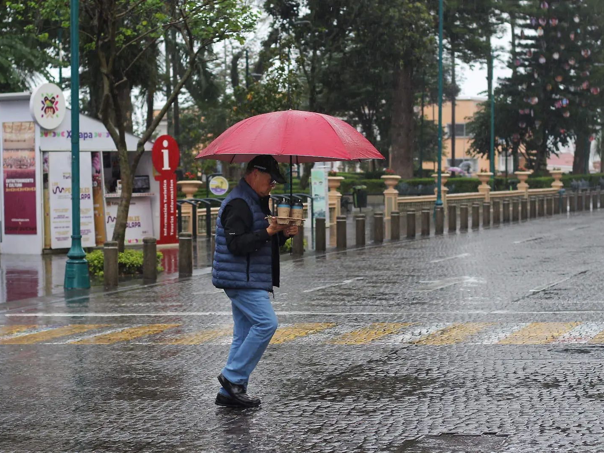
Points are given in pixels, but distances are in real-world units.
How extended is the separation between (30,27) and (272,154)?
55.5 ft

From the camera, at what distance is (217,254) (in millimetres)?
6803

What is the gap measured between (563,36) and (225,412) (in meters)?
50.8

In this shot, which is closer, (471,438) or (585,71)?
(471,438)

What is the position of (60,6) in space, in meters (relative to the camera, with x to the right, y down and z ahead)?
(-5.30, -4.84, 21.40)

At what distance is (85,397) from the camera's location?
7366 mm

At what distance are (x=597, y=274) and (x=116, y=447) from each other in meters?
11.8

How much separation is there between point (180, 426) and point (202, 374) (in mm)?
1791

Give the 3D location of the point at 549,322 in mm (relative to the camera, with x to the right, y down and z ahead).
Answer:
(2725, 1057, 10848)

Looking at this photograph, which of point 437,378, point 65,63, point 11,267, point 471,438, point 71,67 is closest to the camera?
point 471,438

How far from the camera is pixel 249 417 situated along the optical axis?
6.66m

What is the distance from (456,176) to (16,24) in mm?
42076

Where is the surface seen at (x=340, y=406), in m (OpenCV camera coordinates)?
(0.27, 1.27, 6.91)

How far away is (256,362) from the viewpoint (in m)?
6.91

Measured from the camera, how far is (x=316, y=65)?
4625cm

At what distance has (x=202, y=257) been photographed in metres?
21.0

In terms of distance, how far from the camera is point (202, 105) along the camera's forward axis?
4630 centimetres

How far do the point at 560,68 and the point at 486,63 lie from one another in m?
7.46

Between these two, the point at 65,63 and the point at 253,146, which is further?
the point at 65,63

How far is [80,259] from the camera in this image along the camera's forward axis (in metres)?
15.6

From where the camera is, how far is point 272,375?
8.08 meters

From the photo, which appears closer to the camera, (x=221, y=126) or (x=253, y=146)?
(x=253, y=146)

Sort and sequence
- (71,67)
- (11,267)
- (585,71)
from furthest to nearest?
(585,71)
(11,267)
(71,67)
